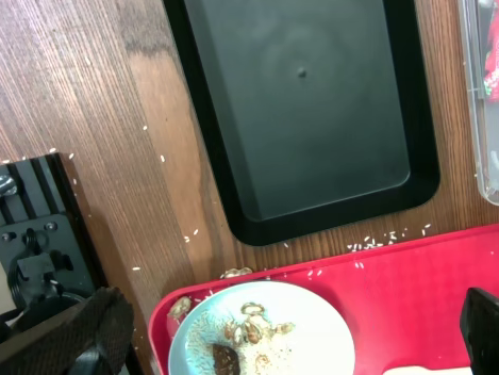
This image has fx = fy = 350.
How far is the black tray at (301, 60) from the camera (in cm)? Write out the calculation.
Physical size: about 20.9 cm
Opposite edges: (199, 121), (423, 65)
Size in pixels = sqrt((423 - 199)^2 + (121 - 65)^2) = 231 px
Depth = focal length * physical size / size in pixels = 350 * 20.9 / 231 = 31.7 cm
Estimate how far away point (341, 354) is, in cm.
35.5
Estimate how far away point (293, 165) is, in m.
0.326
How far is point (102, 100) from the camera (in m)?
0.303
